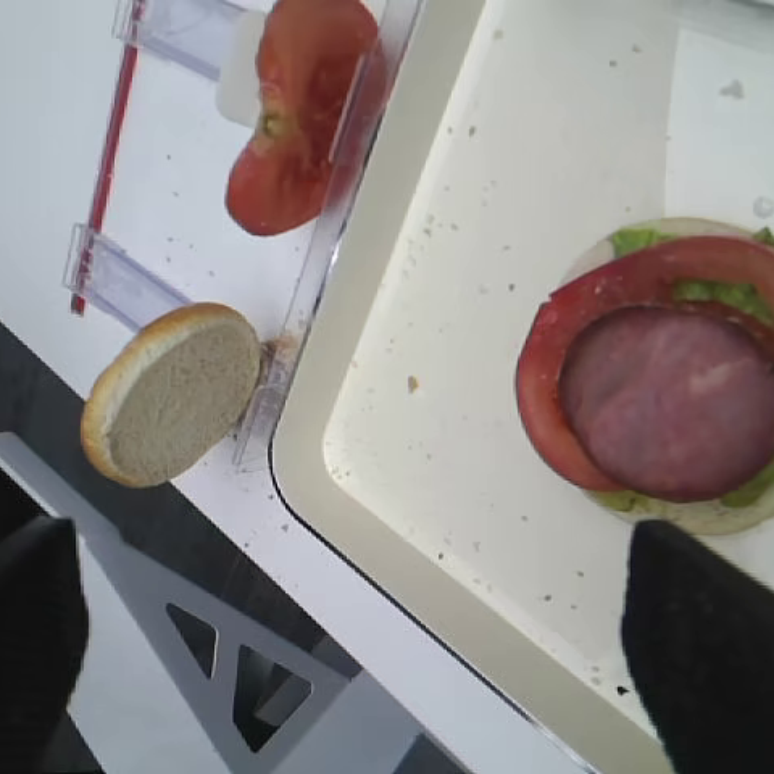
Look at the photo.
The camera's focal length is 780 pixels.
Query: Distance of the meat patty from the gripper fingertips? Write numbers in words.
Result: thirteen centimetres
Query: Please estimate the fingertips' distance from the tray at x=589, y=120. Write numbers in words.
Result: twenty centimetres
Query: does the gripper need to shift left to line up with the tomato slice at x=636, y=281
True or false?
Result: false
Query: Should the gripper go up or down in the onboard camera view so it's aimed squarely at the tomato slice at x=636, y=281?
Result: up
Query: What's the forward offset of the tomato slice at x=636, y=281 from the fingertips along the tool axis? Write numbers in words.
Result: twelve centimetres
